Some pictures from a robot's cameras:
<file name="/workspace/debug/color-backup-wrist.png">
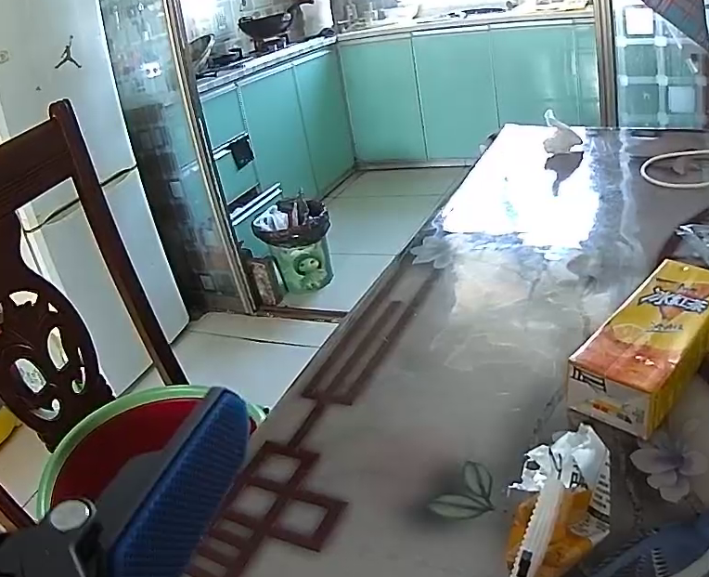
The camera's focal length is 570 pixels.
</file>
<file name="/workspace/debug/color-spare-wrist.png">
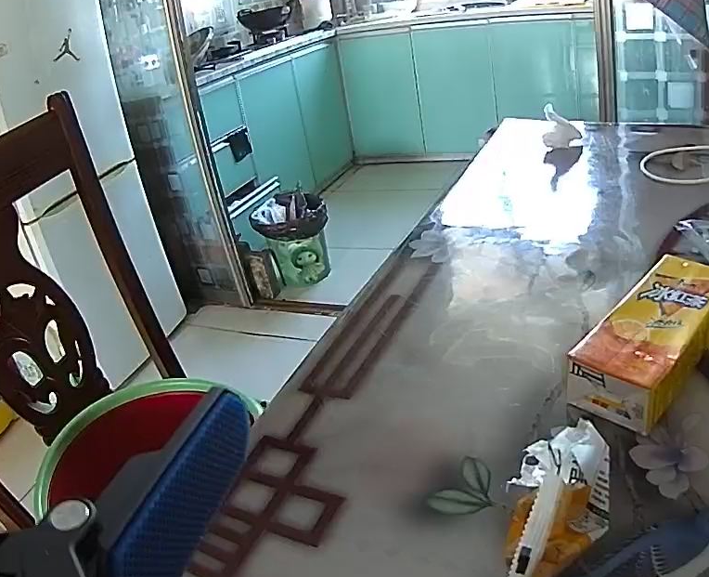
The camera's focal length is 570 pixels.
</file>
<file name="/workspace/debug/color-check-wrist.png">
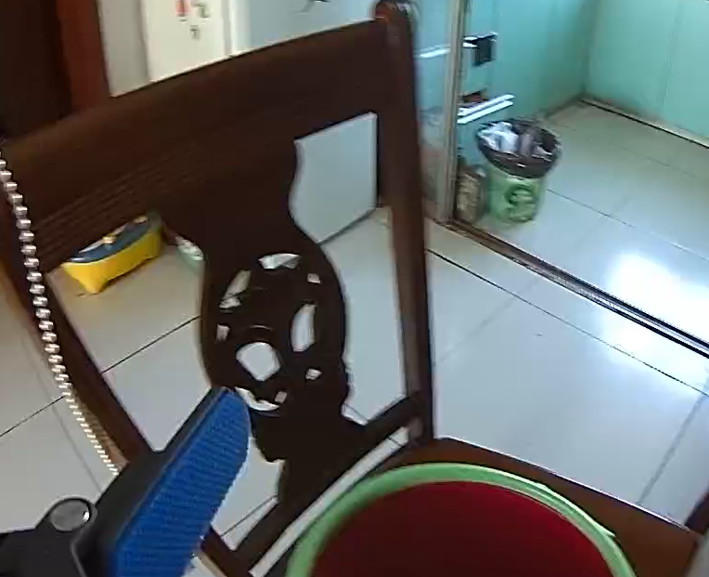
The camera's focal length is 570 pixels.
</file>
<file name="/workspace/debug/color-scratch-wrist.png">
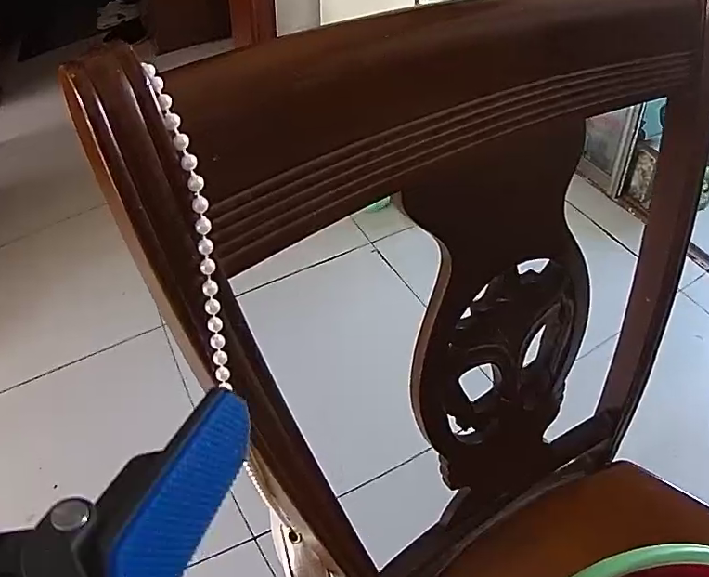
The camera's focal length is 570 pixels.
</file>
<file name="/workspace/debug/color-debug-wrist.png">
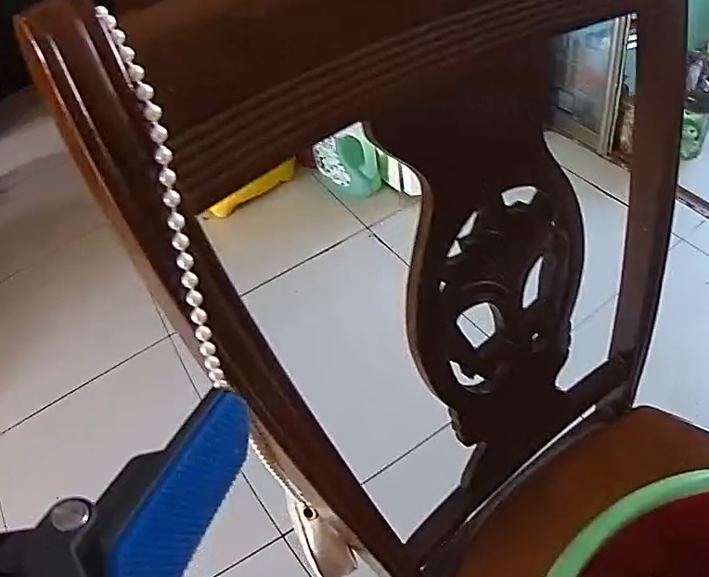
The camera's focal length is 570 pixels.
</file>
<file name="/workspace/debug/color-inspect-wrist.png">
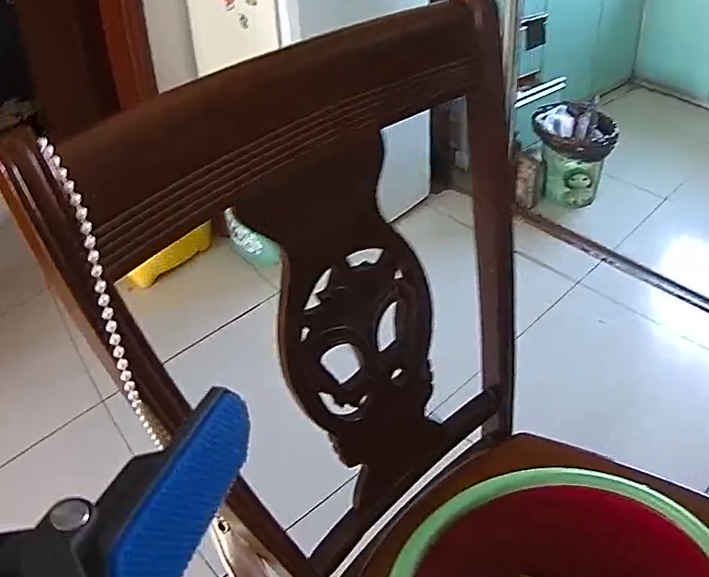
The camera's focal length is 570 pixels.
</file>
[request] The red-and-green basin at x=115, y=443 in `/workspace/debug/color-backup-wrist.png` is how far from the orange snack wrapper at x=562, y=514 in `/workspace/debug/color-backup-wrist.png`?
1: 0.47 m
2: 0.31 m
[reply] 1
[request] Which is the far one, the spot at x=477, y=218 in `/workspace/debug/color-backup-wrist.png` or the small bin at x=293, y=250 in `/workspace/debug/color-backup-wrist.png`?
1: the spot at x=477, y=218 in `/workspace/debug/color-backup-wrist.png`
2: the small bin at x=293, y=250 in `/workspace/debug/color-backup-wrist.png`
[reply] 2
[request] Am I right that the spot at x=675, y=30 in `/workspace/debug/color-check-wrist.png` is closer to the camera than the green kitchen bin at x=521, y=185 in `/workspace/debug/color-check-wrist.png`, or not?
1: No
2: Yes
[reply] 1
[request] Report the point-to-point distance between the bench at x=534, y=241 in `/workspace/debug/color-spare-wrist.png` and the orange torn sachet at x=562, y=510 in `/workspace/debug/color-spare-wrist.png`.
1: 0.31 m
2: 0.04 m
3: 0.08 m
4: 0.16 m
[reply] 1
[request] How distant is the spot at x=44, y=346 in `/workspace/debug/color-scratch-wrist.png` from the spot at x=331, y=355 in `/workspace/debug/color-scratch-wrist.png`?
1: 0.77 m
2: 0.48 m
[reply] 1
